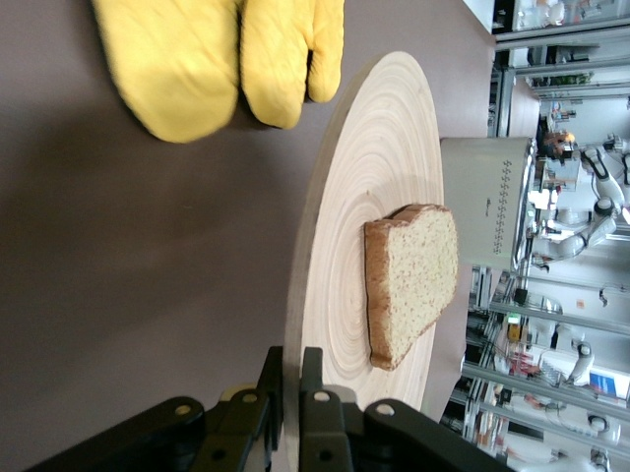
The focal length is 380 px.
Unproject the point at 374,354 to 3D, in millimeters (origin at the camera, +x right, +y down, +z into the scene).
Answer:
(38, 77, 257)

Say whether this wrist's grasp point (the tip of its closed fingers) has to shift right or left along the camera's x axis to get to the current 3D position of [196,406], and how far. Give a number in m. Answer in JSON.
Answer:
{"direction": "left", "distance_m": 0.026}

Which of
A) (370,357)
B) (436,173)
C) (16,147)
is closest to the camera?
(16,147)

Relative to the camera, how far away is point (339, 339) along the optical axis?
22.0 centimetres

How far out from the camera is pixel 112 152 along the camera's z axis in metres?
0.210

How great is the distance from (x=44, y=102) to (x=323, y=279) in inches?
6.26

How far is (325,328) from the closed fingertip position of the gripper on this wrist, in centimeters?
4.3

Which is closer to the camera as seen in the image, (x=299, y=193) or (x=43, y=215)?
(x=43, y=215)

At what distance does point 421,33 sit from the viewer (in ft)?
2.036

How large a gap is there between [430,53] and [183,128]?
0.589 m

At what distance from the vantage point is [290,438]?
0.132 m

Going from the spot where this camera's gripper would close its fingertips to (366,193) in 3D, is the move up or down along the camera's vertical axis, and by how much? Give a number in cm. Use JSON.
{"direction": "up", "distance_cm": 9.0}

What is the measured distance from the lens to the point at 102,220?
8.27 inches

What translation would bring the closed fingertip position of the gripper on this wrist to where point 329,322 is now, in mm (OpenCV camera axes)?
(16, -18, 41)

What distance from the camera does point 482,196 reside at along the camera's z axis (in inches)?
26.84

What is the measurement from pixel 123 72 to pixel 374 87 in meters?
0.131

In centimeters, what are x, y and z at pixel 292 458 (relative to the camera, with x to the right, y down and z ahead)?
(-0.9, 7.8, 13.5)

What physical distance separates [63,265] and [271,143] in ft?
0.613

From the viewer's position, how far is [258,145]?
31.2 centimetres

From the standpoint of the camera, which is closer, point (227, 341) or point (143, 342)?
point (143, 342)

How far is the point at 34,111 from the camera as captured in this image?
0.581 feet

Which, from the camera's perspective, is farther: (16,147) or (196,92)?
(196,92)

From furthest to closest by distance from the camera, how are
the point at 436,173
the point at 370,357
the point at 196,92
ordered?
the point at 436,173 > the point at 370,357 > the point at 196,92

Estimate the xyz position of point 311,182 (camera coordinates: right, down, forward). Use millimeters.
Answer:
(-3, -23, 154)

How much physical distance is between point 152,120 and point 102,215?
0.060 metres

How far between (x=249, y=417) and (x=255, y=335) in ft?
0.782

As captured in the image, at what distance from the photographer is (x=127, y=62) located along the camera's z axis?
19.7cm
